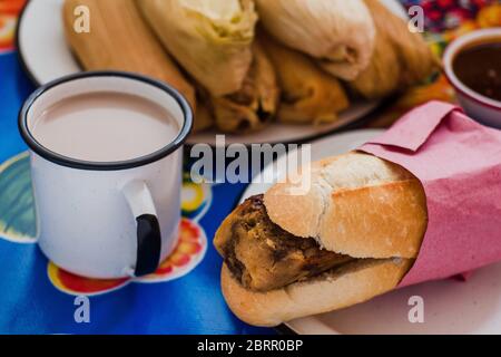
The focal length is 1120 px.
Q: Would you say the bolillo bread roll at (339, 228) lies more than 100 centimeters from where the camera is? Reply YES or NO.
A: NO.
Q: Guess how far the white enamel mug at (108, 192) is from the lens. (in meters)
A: Approximately 0.526 meters.
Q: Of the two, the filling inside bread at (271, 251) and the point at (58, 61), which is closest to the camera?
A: The filling inside bread at (271, 251).
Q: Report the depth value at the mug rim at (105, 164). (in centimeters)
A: Approximately 51.4 centimeters.
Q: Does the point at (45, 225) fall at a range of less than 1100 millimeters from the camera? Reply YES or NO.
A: YES.
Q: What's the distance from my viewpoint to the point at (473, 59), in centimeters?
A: Approximately 69.1 centimeters.
